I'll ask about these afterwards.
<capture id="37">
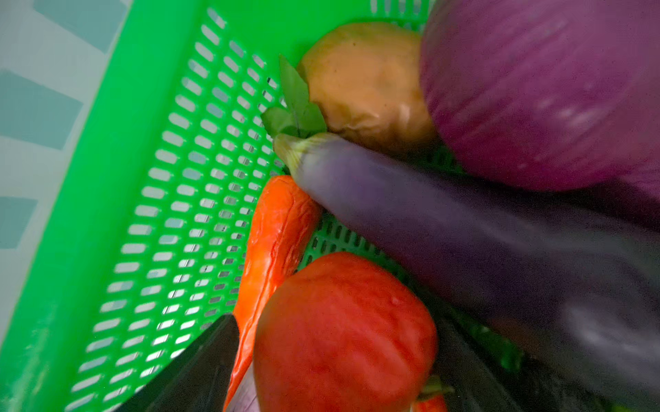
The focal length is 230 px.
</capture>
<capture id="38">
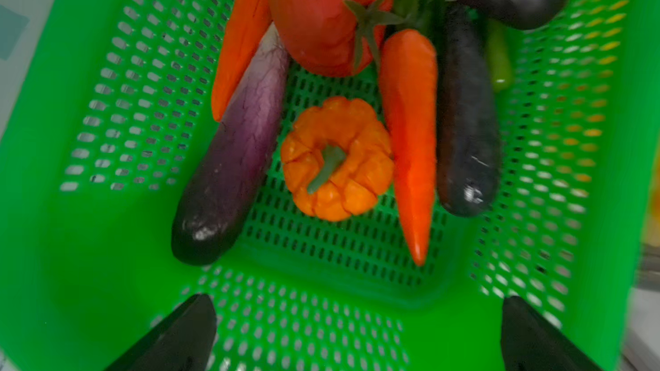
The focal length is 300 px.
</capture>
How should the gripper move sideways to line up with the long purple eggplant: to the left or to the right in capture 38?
left

